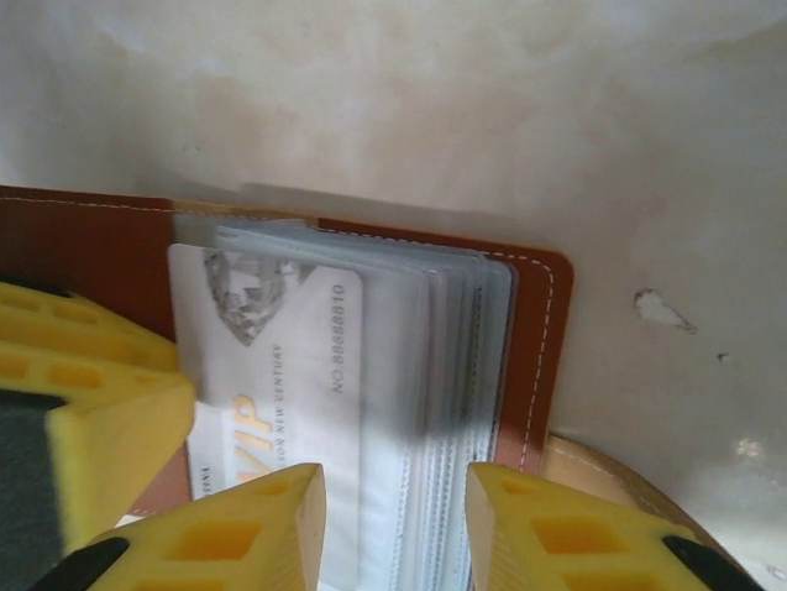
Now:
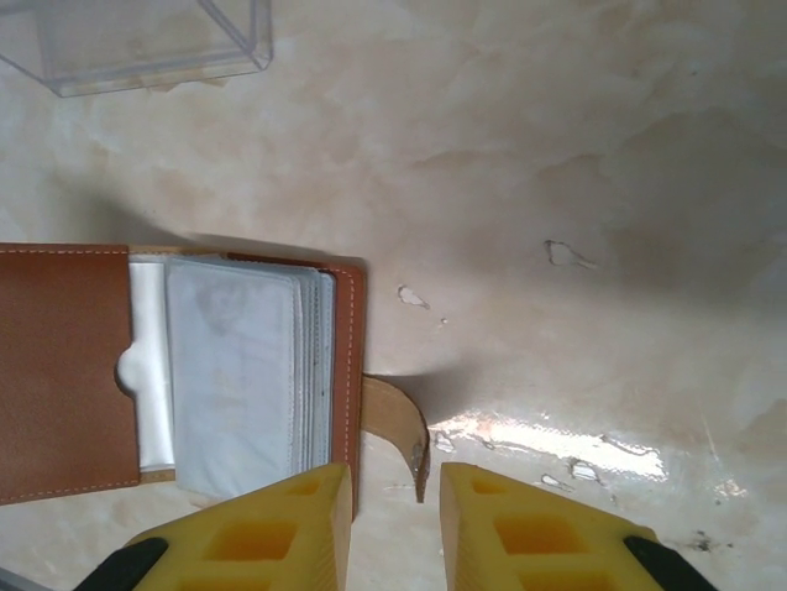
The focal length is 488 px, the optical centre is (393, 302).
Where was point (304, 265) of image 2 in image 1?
[459, 245]
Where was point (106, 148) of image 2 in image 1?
[124, 46]
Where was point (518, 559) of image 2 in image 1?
on the gripper
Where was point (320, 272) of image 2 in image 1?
[490, 260]
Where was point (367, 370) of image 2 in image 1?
[552, 423]
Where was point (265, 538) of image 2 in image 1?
on the gripper
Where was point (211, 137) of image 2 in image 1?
[292, 16]
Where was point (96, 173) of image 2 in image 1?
[112, 87]
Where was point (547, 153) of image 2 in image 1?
out of view
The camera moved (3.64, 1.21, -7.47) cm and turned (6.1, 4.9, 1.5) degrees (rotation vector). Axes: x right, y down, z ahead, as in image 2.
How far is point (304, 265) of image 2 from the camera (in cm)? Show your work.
Same point in image 1: (459, 245)
Lens distortion: small
Corrected for the turn = (459, 245) rotated by (-6.1, -4.9, -1.5) degrees = (416, 296)
Shift in x = 416 - 304 = 112 px
Pixels from centre = 416 - 393 = 23 px
Depth = (focal length × move right - pixels from centre × move ahead) / shift = (488 × 3.64 - 23 × (-7.47)) / 112 = (1776.32 - (-171.81)) / 112 = 1948.13 / 112 = 17.4 cm
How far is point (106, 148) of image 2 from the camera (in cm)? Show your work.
Same point in image 1: (124, 46)
Lens distortion: small
Corrected for the turn = (124, 46) rotated by (-6.1, -4.9, -1.5) degrees = (76, 105)
Shift in y = 105 - 148 = -43 px
Pixels from centre = 105 - 302 = -197 px
Depth = (focal length × move down - pixels from centre × move ahead) / shift = (488 × 1.21 - (-197) × (-7.47)) / (-43) = (590.48 - 1471.59) / (-43) = -881.11 / (-43) = 20.5 cm
